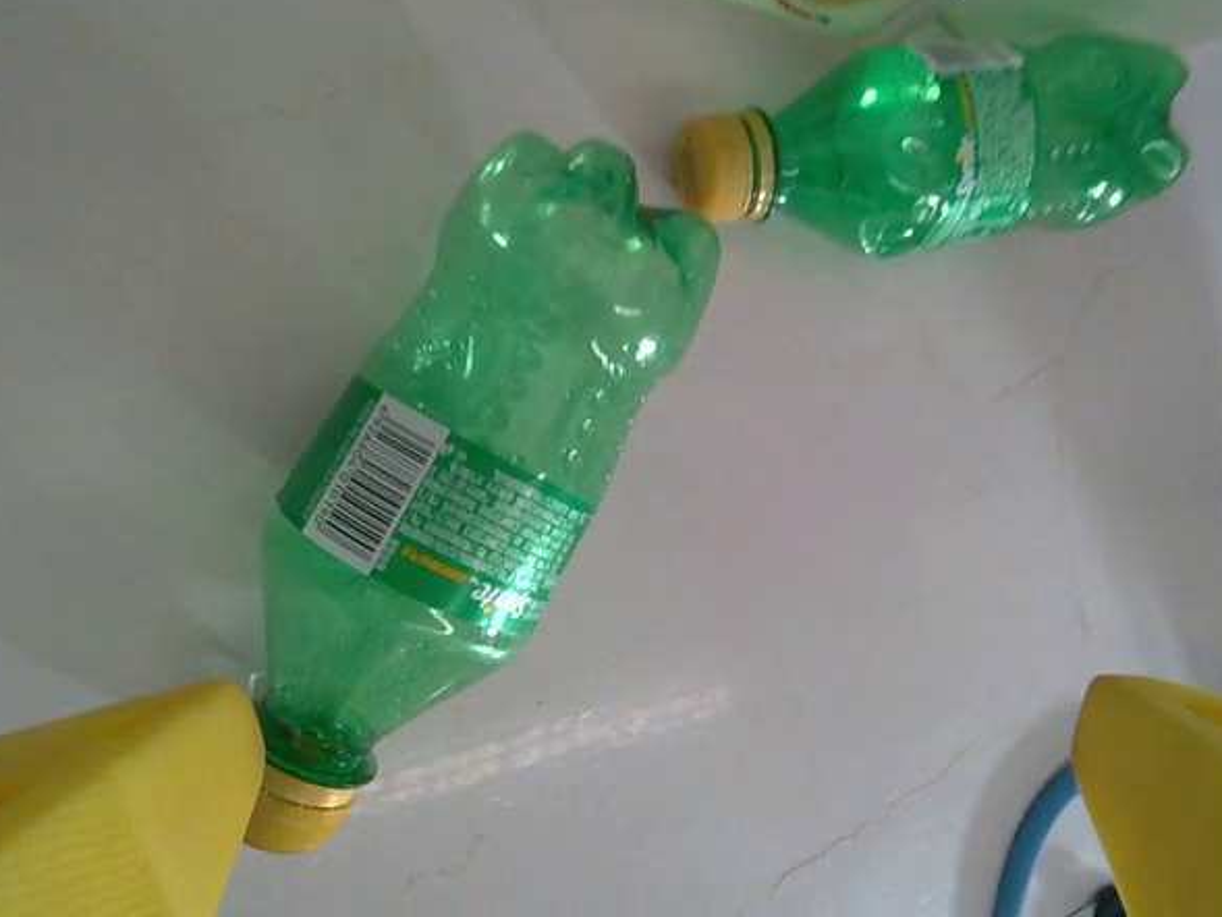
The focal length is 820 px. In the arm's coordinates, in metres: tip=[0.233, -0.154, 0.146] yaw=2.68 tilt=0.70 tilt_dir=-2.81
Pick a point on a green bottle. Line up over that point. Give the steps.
Green bottle: pixel (445, 492)
Going straight down, the gripper lands at: (472, 610)
Gap right in the picture ≈ -0.006 m
Gap up in the picture ≈ 0.023 m
Picture right, in the arm's axes = (cos(yaw), sin(yaw)) = (cos(2.68), sin(2.68)) = (-0.895, 0.445)
Picture up, in the arm's axes = (-sin(yaw), cos(yaw)) = (-0.445, -0.895)
Move = gap right × picture right + gap up × picture up = -0.006 × (-0.895, 0.445) + 0.023 × (-0.445, -0.895) = (-0.005, -0.023) m
Target = tip + move = (0.233, -0.154) + (-0.005, -0.023) = (0.228, -0.177) m
Distance to move = √((-0.005)² + (-0.023)²) = 0.024 m
Lined up already (within 0.02 m)? 0.024 ≥ 0.02, so no
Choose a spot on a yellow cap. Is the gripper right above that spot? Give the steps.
Yellow cap: pixel (297, 814)
Going straight down, the gripper lands at: (472, 610)
Gap right in the picture ≈ -0.029 m
Gap up in the picture ≈ -0.042 m
Picture right, in the arm's axes = (cos(yaw), sin(yaw)) = (cos(2.68), sin(2.68)) = (-0.895, 0.445)
Picture up, in the arm's axes = (-sin(yaw), cos(yaw)) = (-0.445, -0.895)
Move = gap right × picture right + gap up × picture up = -0.029 × (-0.895, 0.445) + (-0.042) × (-0.445, -0.895) = (0.045, 0.025) m
Target = tip + move = (0.233, -0.154) + (0.045, 0.025) = (0.278, -0.129) m
Distance to move = √(0.045² + 0.025²) = 0.051 m
Lined up (within 0.02 m)? 0.051 ≥ 0.02, so no
